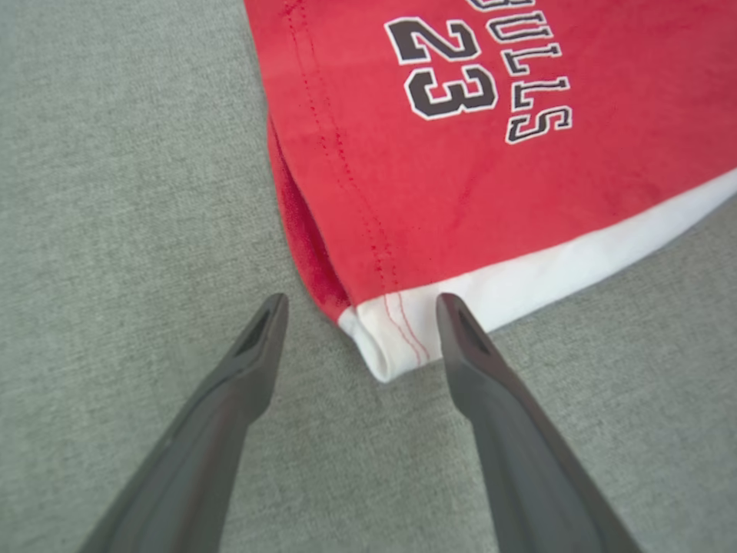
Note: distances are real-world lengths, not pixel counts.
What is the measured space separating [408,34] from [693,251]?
11.8 cm

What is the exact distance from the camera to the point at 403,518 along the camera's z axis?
0.09 metres

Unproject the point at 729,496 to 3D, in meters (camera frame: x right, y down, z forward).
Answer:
(0.110, 0.067, 0.111)

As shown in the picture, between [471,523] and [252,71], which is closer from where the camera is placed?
[471,523]

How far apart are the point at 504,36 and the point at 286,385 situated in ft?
0.43

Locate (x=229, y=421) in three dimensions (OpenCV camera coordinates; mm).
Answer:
(-26, 26, 68)

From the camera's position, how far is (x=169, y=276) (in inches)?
3.97

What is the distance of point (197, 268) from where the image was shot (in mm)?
102

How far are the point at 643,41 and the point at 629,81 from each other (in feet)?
0.07

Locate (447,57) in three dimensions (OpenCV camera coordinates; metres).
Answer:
(0.025, -0.070, 0.116)

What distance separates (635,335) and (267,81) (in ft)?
0.45

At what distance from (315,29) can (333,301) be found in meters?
0.09

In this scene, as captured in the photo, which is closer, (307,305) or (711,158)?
(307,305)

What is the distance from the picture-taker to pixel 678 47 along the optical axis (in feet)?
0.45

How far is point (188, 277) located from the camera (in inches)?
3.99

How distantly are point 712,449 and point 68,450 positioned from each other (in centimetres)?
18.0

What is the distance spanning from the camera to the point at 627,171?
12.2 centimetres

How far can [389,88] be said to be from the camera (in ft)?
0.37

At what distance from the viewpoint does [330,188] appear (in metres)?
0.10

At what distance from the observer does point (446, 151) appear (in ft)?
0.37
